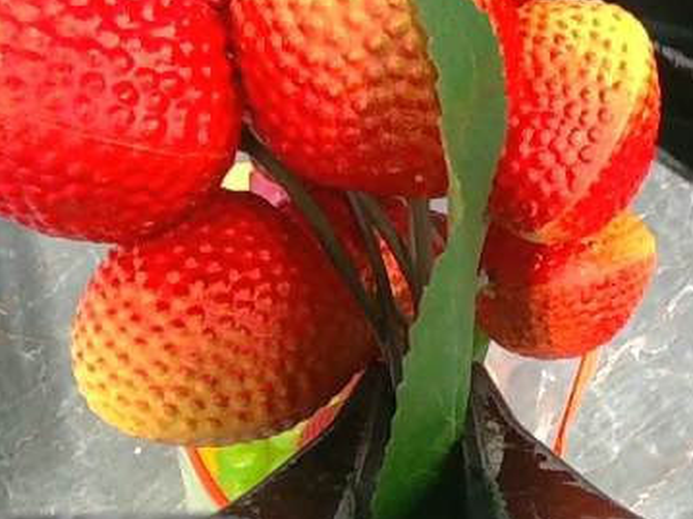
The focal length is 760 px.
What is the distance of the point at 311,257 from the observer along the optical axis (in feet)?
0.38

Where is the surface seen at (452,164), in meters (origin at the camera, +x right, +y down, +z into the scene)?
(0.012, -0.011, 0.086)

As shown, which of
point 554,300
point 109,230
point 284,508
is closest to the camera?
point 284,508

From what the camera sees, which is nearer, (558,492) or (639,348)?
(558,492)

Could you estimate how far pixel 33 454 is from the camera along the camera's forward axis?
36.3 centimetres

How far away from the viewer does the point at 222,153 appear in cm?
10.2

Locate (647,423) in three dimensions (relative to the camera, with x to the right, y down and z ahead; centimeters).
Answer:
(17.6, 9.6, 42.2)

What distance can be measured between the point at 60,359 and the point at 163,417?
0.29 meters

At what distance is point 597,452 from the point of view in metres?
0.41

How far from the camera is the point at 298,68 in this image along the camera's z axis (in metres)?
0.09

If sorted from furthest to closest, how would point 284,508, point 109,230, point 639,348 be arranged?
point 639,348 > point 109,230 > point 284,508

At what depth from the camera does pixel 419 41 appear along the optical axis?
0.09 meters

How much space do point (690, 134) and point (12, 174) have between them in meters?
0.14

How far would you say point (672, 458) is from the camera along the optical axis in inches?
16.43

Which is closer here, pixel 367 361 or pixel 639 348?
pixel 367 361

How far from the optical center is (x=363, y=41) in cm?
9.0

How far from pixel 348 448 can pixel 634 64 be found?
6.7cm

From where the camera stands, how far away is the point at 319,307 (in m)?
0.12

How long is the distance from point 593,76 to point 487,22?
2.5cm

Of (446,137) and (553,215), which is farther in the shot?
(553,215)

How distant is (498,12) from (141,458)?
324mm

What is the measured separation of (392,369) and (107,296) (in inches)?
1.81

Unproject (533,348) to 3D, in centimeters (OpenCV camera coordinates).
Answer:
(3.5, 1.7, 13.8)
